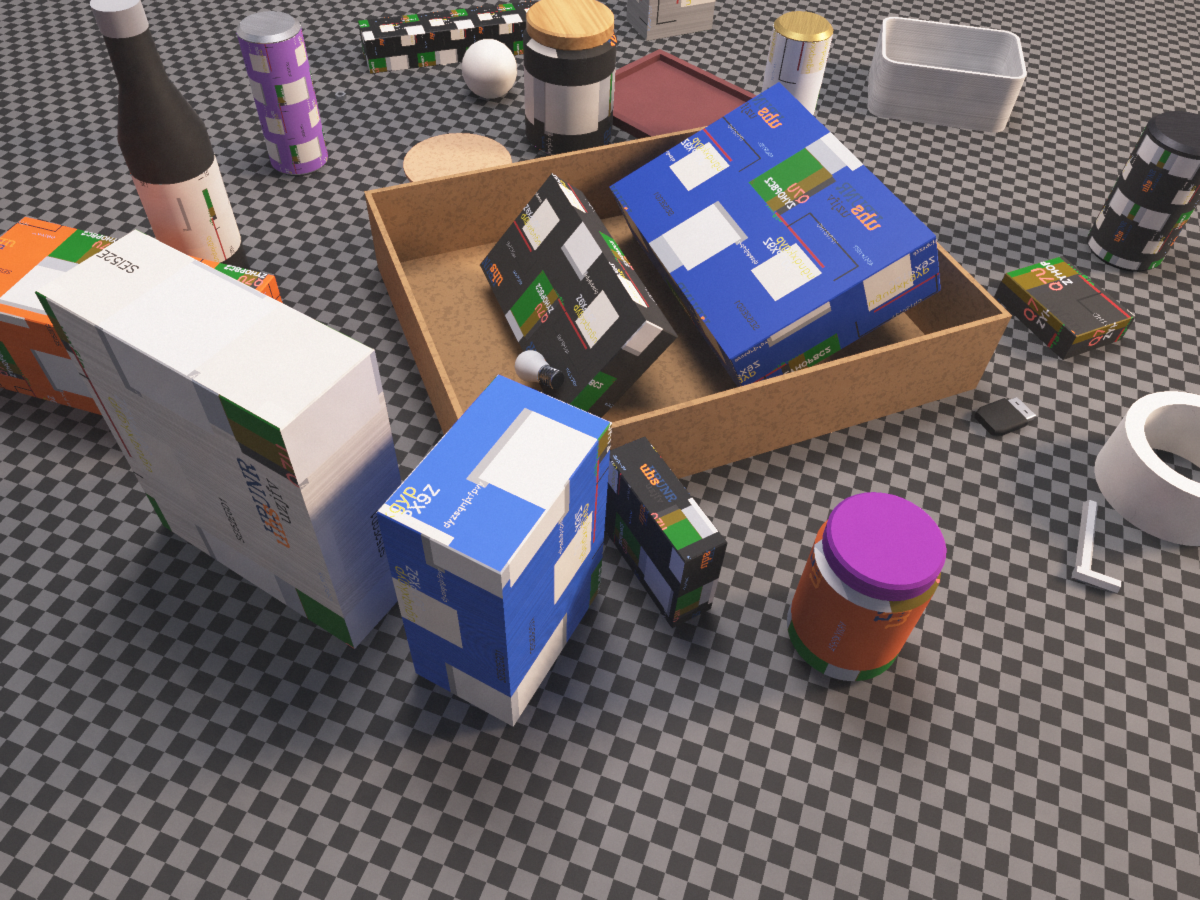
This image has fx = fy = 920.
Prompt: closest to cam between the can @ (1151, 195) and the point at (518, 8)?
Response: the can @ (1151, 195)

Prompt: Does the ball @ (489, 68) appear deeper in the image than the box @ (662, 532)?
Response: yes

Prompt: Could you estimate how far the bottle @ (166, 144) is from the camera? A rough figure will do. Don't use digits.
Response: sixty-four centimetres

